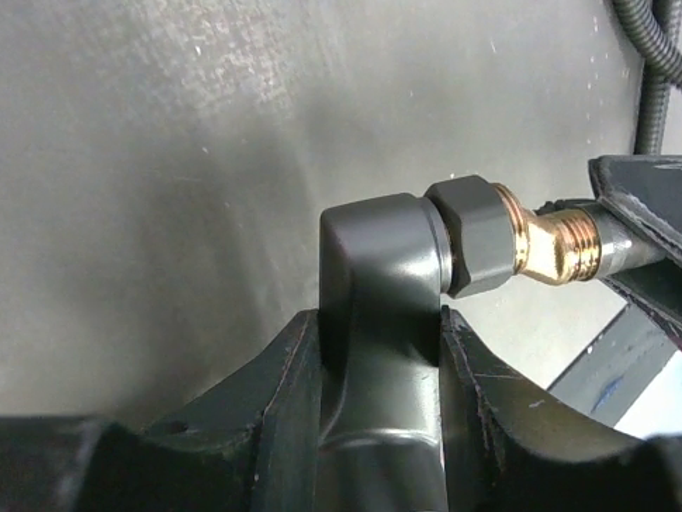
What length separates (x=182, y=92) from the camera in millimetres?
155

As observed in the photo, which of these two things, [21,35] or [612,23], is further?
[612,23]

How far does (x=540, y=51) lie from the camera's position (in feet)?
0.775

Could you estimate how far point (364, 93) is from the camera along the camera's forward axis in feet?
0.625

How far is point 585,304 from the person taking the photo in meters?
0.346

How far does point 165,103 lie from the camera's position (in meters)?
0.154

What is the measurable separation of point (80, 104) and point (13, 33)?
0.020 m

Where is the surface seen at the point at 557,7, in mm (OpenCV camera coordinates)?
(95, -109, 233)

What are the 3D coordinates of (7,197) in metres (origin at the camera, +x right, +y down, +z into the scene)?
(-0.082, -0.014, 0.140)

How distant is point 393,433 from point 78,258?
0.099 m

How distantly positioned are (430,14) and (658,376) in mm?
419

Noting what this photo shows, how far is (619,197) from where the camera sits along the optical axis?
0.144 metres

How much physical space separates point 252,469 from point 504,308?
235 mm

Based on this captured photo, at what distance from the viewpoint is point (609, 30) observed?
10.27 inches

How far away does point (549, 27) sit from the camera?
0.234 meters

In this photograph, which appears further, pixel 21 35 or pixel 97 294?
pixel 97 294

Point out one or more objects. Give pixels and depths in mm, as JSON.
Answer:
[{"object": "forked fitting", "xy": [380, 296], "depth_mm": 125}]

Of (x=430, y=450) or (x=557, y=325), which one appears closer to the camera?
(x=430, y=450)
